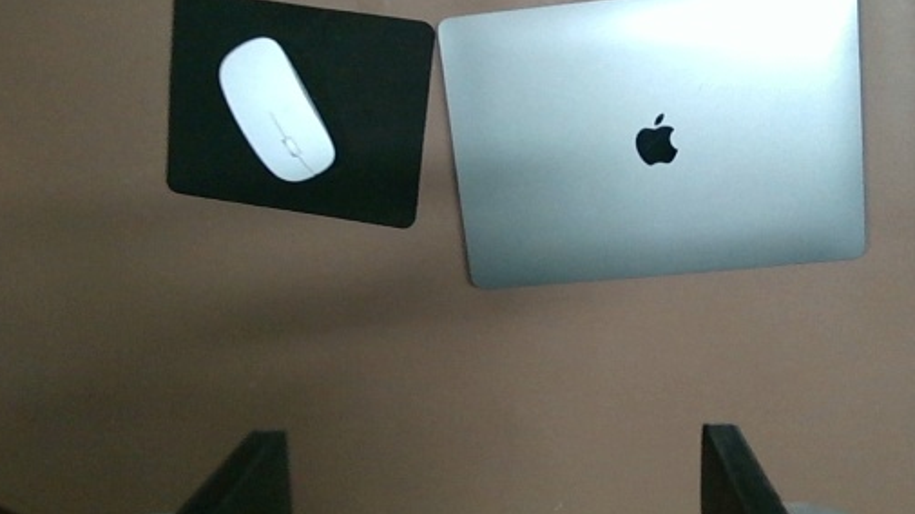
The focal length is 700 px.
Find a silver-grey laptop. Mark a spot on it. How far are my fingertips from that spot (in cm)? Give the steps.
Where the fingertips would meet: pixel (499, 443), depth ≈ 16.4 cm
Silver-grey laptop: pixel (673, 133), depth ≈ 52.2 cm
Forward = object depth − fingertip depth = 52.2 − 16.4 = 35.8 cm
Right of the fingertips ≈ 10.6 cm
Down from the fingertips ≈ -9.6 cm
Total distance = √(forward² + right² + down²) = √(35.8² + 10.6² + (-9.6)²) = 38.6 cm
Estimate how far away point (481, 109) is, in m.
0.528
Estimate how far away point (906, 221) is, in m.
0.526
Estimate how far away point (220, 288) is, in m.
0.577
